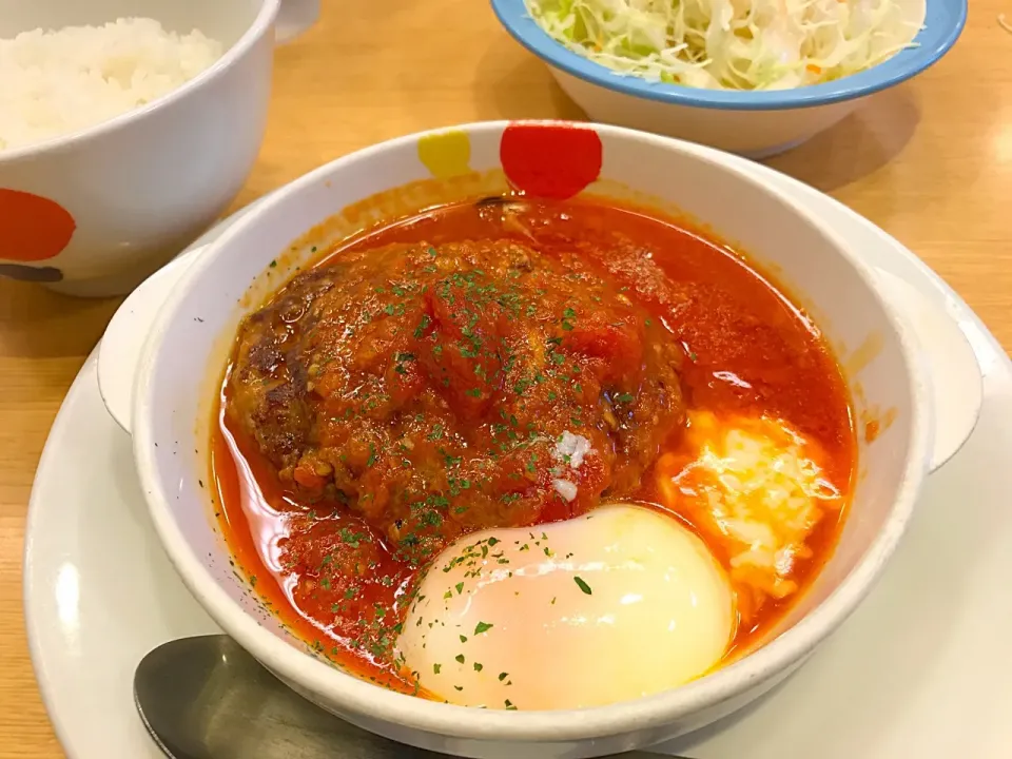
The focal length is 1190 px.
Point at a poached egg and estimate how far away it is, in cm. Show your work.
Pixel: (567, 612)
Edge pixels: (400, 638), (732, 594)
Size in the image = sqrt((732 - 400)^2 + (638 - 594)^2) = 335 px
Real size: about 6.8 cm
Depth = focal length * real size / size in the image = 1190 * 6.8 / 335 = 24.2 cm
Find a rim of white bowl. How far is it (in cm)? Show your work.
Pixel: (531, 722)
Edge pixels: (158, 532), (905, 526)
Size in the image = sqrt((905 - 158)^2 + (532 - 526)^2) = 747 px
Real size: about 12.8 cm
Depth = focal length * real size / size in the image = 1190 * 12.8 / 747 = 20.4 cm
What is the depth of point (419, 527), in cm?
25.2
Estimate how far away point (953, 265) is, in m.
0.33
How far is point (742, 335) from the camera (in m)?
0.29
